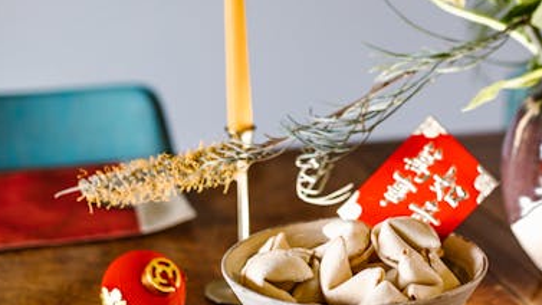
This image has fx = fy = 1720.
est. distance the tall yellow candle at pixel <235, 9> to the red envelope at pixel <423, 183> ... 17.9 cm
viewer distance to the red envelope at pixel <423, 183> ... 116.6 cm
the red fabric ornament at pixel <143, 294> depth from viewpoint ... 114.9 cm
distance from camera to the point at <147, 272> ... 115.8 cm
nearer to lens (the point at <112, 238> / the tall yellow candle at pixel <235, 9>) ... the tall yellow candle at pixel <235, 9>
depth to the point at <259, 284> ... 105.5 cm
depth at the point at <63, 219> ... 145.2 cm
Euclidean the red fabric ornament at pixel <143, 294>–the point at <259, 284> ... 12.6 cm
